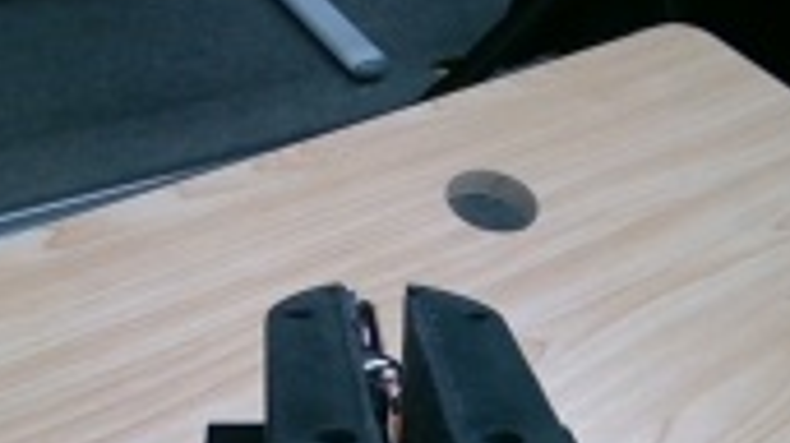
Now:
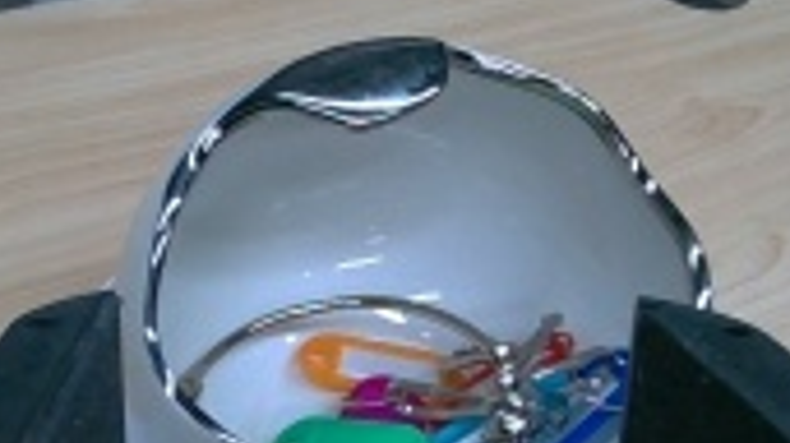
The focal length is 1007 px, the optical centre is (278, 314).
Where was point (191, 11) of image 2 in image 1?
[26, 276]
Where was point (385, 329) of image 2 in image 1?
out of view
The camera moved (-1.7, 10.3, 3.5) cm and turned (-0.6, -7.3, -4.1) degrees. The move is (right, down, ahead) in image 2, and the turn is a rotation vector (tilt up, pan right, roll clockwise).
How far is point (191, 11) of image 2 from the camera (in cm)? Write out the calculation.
Match in image 1: (26, 276)
Lens distortion: small
With the camera's turn undone = (26, 276) rotated by (0.6, 7.3, 4.1) degrees = (162, 253)
Disparity in y = 253 − 11 = 242 px
Pixels from centre = 253 − 314 = -61 px
Depth = (focal length × move down − pixels from centre × move ahead) / disparity = (1007 × 10.3 − (-61) × 3.5) / 242 = (10372.1 − (-213.5)) / 242 = 10585.6 / 242 = 43.7 cm
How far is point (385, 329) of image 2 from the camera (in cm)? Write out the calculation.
Match in image 1: out of view, so can't triangulate
Estimated depth ≈ 28.5 cm
